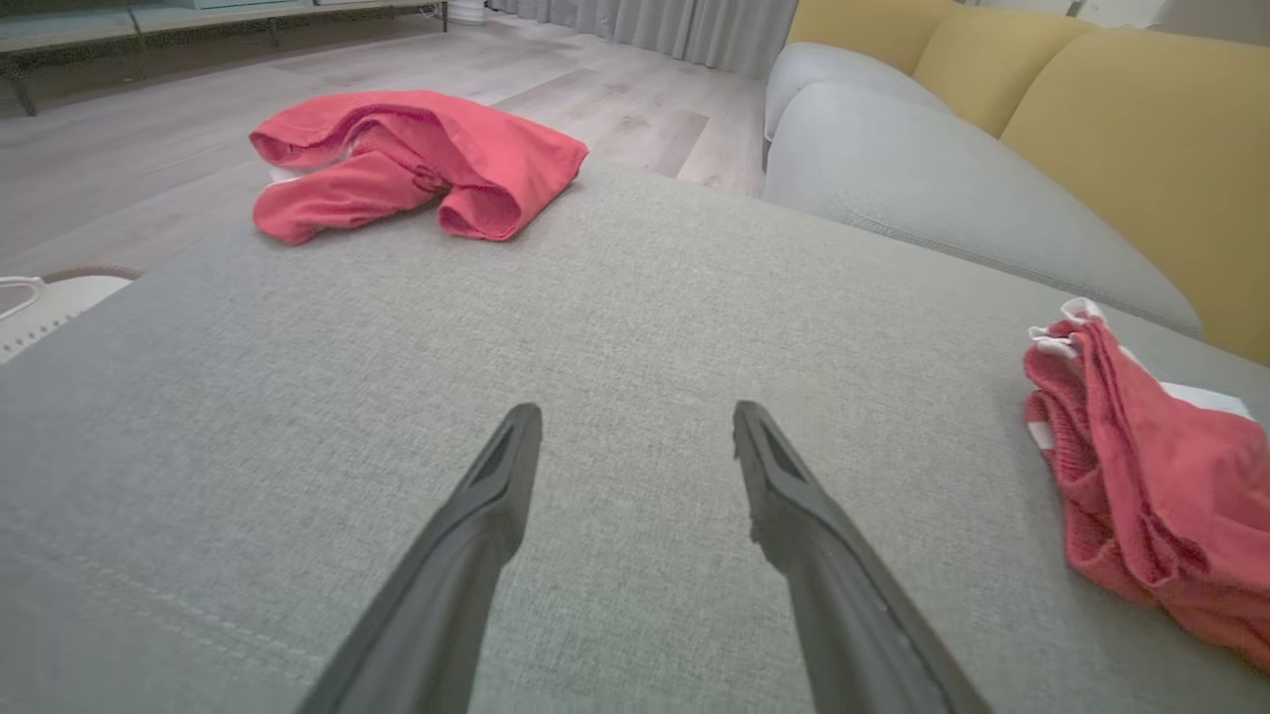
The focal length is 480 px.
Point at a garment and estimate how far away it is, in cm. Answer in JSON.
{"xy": [385, 150], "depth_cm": 29.4}
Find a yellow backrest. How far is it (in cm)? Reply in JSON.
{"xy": [994, 46], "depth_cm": 153.8}
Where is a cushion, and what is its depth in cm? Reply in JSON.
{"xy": [884, 165], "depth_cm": 72.1}
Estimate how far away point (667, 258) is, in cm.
31.8
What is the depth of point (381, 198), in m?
0.29
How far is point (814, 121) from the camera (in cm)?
103.6
